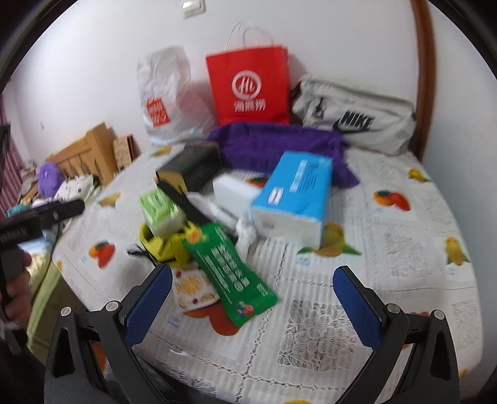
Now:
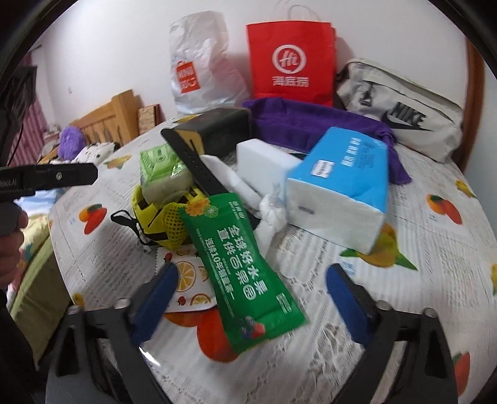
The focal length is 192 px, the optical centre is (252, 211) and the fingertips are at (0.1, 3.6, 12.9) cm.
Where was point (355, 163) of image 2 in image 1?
[299, 188]
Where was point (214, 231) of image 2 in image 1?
[208, 250]
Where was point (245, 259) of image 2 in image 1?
[232, 265]
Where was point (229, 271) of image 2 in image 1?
[223, 275]
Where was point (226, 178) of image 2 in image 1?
[209, 211]
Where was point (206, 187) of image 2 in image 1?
[196, 219]
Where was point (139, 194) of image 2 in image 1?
[145, 230]
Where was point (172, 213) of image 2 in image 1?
[177, 244]
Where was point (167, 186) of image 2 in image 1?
[169, 224]
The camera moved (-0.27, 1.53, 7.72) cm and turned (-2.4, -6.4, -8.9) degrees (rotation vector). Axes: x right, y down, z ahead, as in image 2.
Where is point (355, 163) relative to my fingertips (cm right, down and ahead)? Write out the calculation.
In image 1: (299, 188)
Lens distortion: too large to triangulate
Estimated depth ≈ 15.9 cm
Right of the camera ≈ 9.7 cm
Down from the camera ≈ -4.5 cm
Offset = (right, down, depth) - fingertips = (9.7, -4.5, 15.9) - (0.1, 3.6, 12.9) = (9.6, -8.1, 3.0) cm
If I closed now, would that point be between the fingertips? no
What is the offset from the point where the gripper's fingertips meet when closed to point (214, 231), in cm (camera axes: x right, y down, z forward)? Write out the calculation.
In image 1: (208, 250)
Lens distortion: too large to triangulate
Estimated depth ≈ 14.8 cm
Right of the camera = (x - centre x) * depth / focal length = (214 - 252) * 14.8 / 192 = -2.9 cm
Down from the camera = (y - centre y) * depth / focal length = (231 - 211) * 14.8 / 192 = 1.5 cm
Offset = (right, down, depth) - fingertips = (-2.9, 1.5, 14.8) - (0.1, 3.6, 12.9) = (-3.0, -2.1, 1.9) cm
If I closed now, would that point be between the fingertips? no
